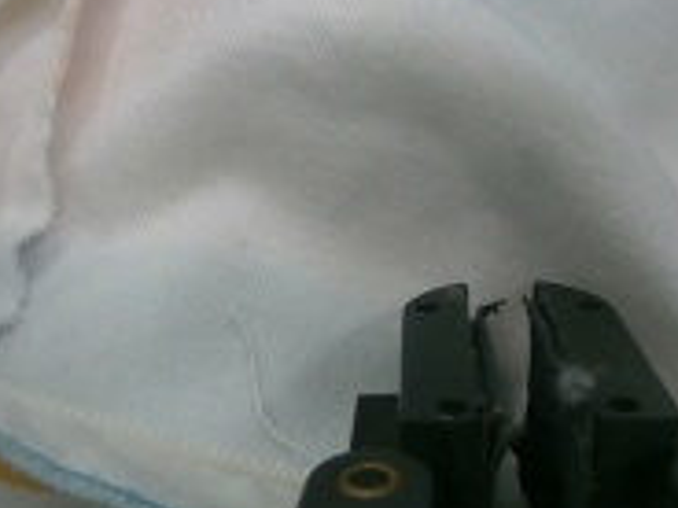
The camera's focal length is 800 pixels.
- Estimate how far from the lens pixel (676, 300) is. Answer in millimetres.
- It's roughly 80 millimetres from the lens.
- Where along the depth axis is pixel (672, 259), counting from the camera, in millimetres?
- Its depth is about 80 millimetres.
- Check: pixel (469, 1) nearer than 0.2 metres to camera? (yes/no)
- Yes.
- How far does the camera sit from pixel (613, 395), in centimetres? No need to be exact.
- Somewhere near 7 centimetres.
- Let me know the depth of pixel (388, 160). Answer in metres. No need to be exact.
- Looks like 0.09 metres.
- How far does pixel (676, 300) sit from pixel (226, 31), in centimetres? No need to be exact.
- Just about 6 centimetres.
